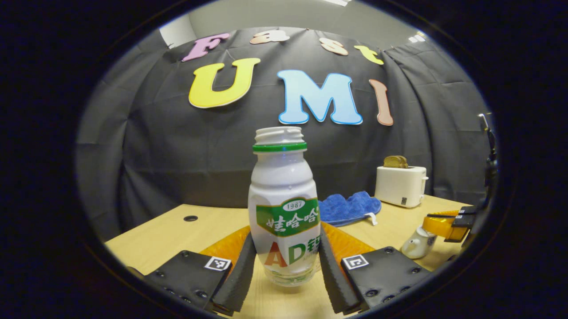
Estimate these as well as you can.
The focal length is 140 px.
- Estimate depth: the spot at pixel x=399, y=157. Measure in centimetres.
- Its depth is about 49.2 cm.
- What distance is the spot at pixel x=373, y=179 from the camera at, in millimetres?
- Roughly 610 mm from the viewpoint.
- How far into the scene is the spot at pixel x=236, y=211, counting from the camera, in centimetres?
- About 52.8 cm.
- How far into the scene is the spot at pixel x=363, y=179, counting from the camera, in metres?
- I'd say 0.603 m.
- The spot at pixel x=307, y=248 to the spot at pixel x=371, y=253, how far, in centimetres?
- About 5.2 cm.
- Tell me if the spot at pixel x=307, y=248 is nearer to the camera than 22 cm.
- yes
